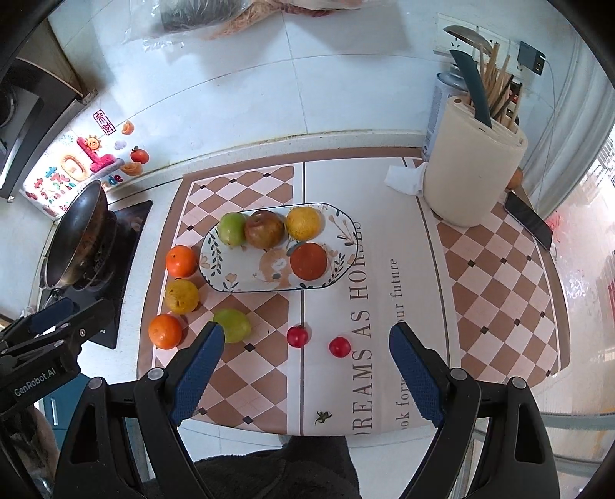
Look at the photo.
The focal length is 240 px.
<question>Tell me the distance from the camera to the point at column 153, row 258. (in meters) Answer in JSON.</question>
<answer>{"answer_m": 0.451}</answer>
<question>Verify: the point at column 125, row 253 has smaller depth from the camera than the point at column 488, row 280. Answer in JSON.</question>
<answer>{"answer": false}</answer>
<question>Pick the farther one: the point at column 211, row 405 or the point at column 331, row 88. Answer in JSON.</question>
<answer>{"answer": "point at column 331, row 88"}</answer>
<question>What depth does the camera see the point at column 286, row 384 at, in meters? Answer in JSON.</question>
<answer>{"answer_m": 0.314}</answer>
<question>please estimate depth for the point at column 276, row 321
(in meters) Answer in JSON.</question>
<answer>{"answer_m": 0.358}</answer>
<question>Not the pixel distance, the real one: how far is the point at column 276, row 321 from the point at column 125, row 253, in meters? Answer in JSON.</question>
<answer>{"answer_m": 0.439}</answer>
